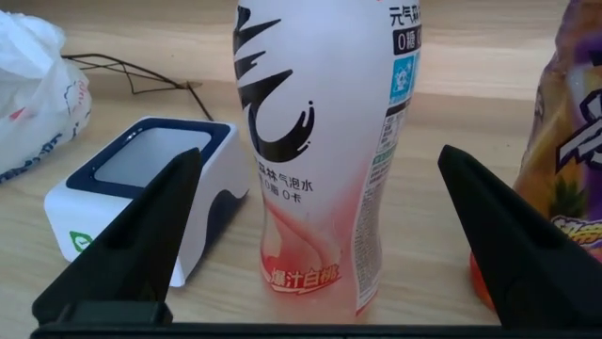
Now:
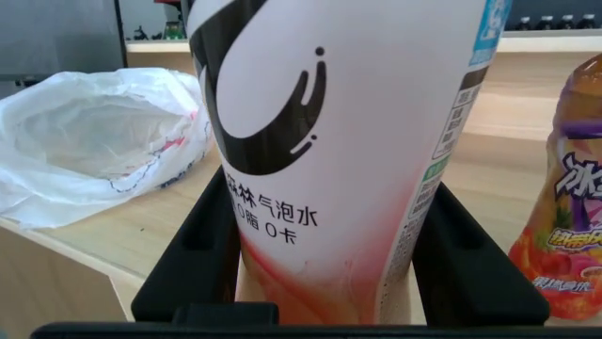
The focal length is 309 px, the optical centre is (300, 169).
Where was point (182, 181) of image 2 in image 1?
[32, 171]
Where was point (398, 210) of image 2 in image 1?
moved
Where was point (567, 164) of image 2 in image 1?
[589, 111]
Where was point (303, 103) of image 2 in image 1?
moved
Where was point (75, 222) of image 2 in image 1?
out of view
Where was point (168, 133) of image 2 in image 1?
[28, 105]
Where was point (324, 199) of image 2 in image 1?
moved
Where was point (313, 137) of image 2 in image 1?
moved
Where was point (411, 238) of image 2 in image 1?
on the gripper
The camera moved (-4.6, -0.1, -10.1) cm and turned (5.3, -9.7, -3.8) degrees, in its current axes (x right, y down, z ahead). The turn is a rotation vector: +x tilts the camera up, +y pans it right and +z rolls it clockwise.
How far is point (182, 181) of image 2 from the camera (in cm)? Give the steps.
Same point in image 1: (32, 171)
Lens distortion: small
Corrected for the turn = (32, 171) rotated by (-5.3, 9.7, 3.8) degrees = (112, 184)
Disparity in x = 112 - 182 = -70 px
Pixels from centre = 112 - 300 = -188 px
Depth = (focal length × move right - pixels from centre × move ahead) / disparity = (309 × (-4.6) - (-188) × (-10.1)) / (-70) = (-1421.4 - 1898.8) / (-70) = -3320.2 / (-70) = 47.4 cm
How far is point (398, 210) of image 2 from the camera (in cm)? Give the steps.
Same point in image 1: it moved, so can't triangulate
Depth by eye ≈ 7.2 cm
